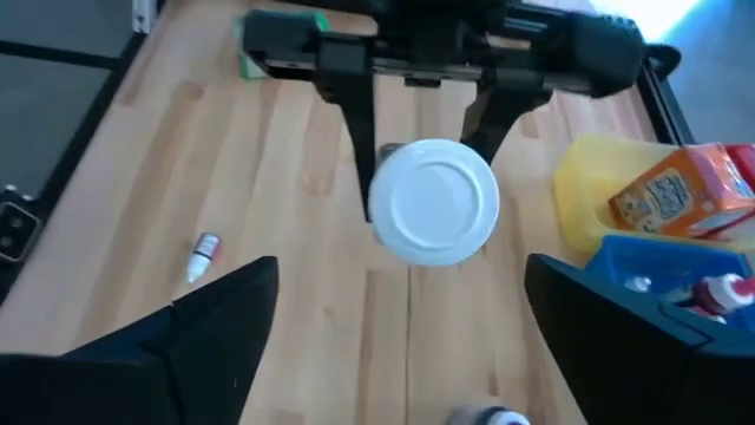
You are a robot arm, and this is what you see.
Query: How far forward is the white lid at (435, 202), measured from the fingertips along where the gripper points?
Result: 2.7 cm
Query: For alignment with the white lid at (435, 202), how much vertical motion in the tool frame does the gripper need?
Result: Up: 1.3 cm
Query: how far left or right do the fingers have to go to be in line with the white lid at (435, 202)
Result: Right: 1.0 cm
